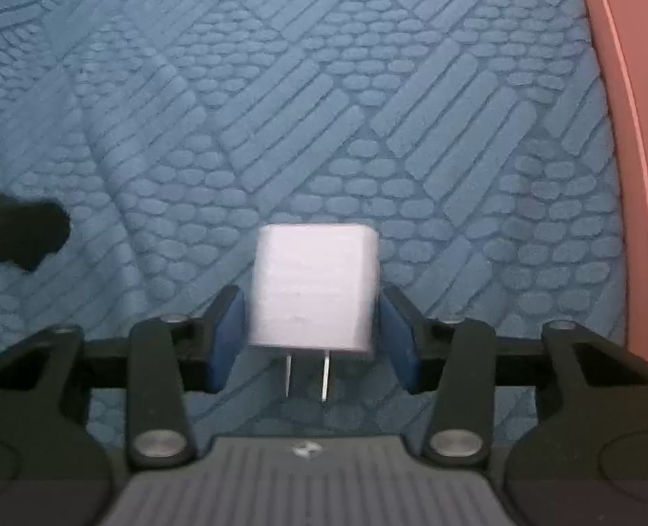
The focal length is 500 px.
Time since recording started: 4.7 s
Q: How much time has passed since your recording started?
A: 4.7 s
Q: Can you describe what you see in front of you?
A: A white plug-in power adapter sits between my two gripper fingers, with its metal prongs pointing toward me. Behind it is a blue fabric with a quilted pattern of ovals and diagonal bars. There is an orange-pink edge along the right side and a dark object at the left.
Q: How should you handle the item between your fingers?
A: Grip it gently by the sides of its body and avoid bending the metal prongs.
Q: Now find how far pixel (414, 63) is from the white plug charger at (311, 288). I need it in m. Tell me briefly.
A: Around 0.145 m.
Q: What's the range from the camera to the white plug charger at (311, 288)? I need it in m. Tell me briefly.
A: Looks like 0.143 m.
Q: I wonder if pixel (228, 269) is further away from the camera than pixel (154, 87). True or false?
A: false
Q: Given pixel (1, 292) and pixel (279, 484), return the one farther from the camera. Answer in a sentence.
A: Pixel (1, 292) is more distant.
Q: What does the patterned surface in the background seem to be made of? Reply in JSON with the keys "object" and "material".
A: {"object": "patterned surface", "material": "quilted fabric"}
